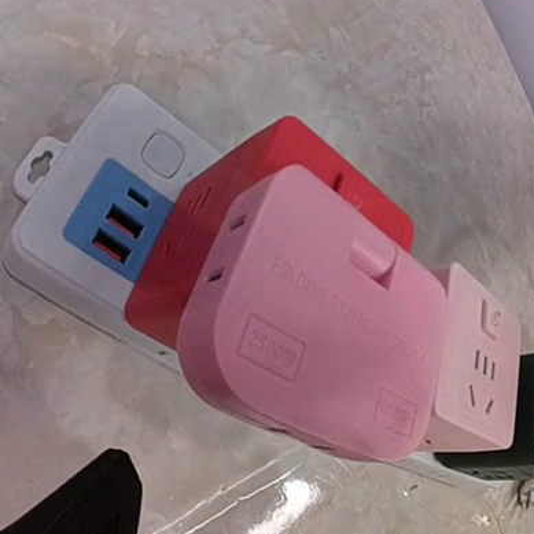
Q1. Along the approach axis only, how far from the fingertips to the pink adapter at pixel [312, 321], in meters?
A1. Still 0.024 meters.

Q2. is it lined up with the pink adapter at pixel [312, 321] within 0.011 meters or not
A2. nope

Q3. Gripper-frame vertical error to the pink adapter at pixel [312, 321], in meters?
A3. You'd move 0.024 meters up.

